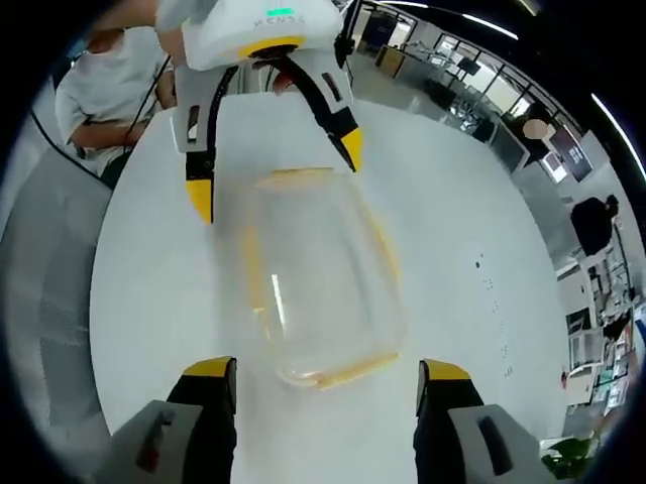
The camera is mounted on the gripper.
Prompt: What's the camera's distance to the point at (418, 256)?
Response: 265 mm

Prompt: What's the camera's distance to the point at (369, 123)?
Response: 391 mm

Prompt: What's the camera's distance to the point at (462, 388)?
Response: 64 mm

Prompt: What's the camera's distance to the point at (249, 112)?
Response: 330 mm

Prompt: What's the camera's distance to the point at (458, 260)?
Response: 282 mm

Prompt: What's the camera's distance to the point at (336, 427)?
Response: 163 mm

